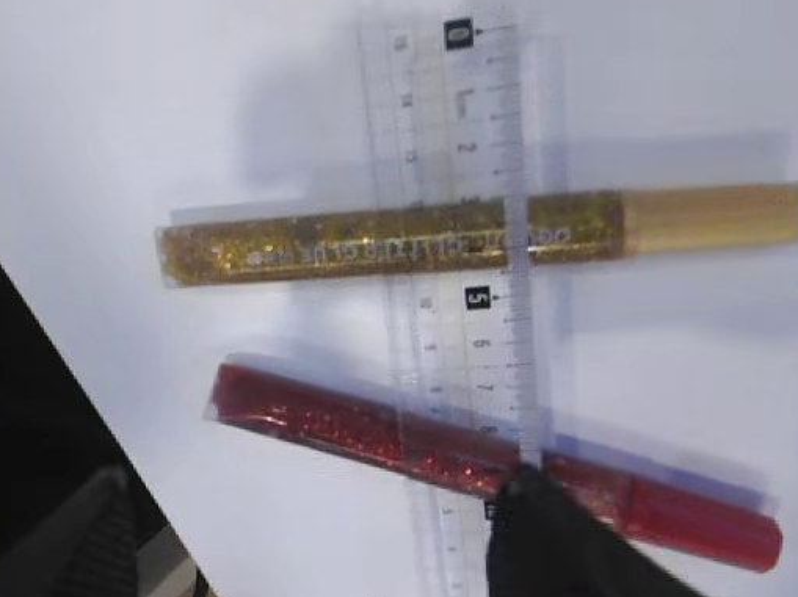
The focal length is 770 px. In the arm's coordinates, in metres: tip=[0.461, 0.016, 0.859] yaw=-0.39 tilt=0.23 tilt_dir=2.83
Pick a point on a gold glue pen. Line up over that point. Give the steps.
Gold glue pen: pixel (591, 226)
Spot straight below the gripper: (366, 319)
Gap right in the picture ~ 0.044 m
Gap up in the picture ~ 0.029 m
Picture right, in the arm's axes = (cos(yaw), sin(yaw)) = (cos(-0.39), sin(-0.39)) = (0.925, -0.380)
Picture up, in the arm's axes = (-sin(yaw), cos(yaw)) = (0.380, 0.925)
Move = gap right * picture right + gap up * picture up = 0.044 * (0.925, -0.380) + 0.029 * (0.380, 0.925) = (0.052, 0.010) m
Target = tip + move = (0.461, 0.016) + (0.052, 0.010) = (0.513, 0.026) m
Length of the move = sqrt(0.052**2 + 0.010**2) = 0.053 m
Already lined up (within 0.02 m)? 0.053 >= 0.02, so no
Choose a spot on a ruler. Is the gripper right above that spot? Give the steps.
Ruler: pixel (439, 46)
Spot straight below the gripper: (366, 319)
Gap right in the picture ~ 0.013 m
Gap up in the picture ~ 0.060 m
Picture right, in the arm's axes = (cos(yaw), sin(yaw)) = (cos(-0.39), sin(-0.39)) = (0.925, -0.380)
Picture up, in the arm's axes = (-sin(yaw), cos(yaw)) = (0.380, 0.925)
Move = gap right * picture right + gap up * picture up = 0.013 * (0.925, -0.380) + 0.060 * (0.380, 0.925) = (0.035, 0.051) m
Target = tip + move = (0.461, 0.016) + (0.035, 0.051) = (0.496, 0.067) m
Length of the move = sqrt(0.035**2 + 0.051**2) = 0.062 m
Lined up (within 0.02 m)? 0.062 >= 0.02, so no
